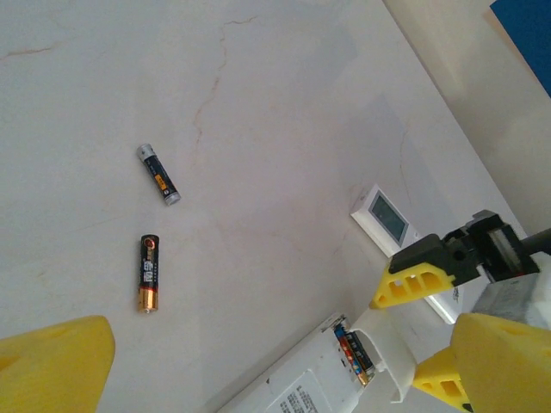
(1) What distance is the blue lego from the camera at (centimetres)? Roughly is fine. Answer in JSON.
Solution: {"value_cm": null}
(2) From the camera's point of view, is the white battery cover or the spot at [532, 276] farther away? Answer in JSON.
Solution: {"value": "white battery cover"}
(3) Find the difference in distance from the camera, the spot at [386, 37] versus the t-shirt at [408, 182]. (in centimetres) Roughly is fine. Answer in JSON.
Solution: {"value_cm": null}
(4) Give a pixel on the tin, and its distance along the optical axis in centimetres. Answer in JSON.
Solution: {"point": null, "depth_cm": null}
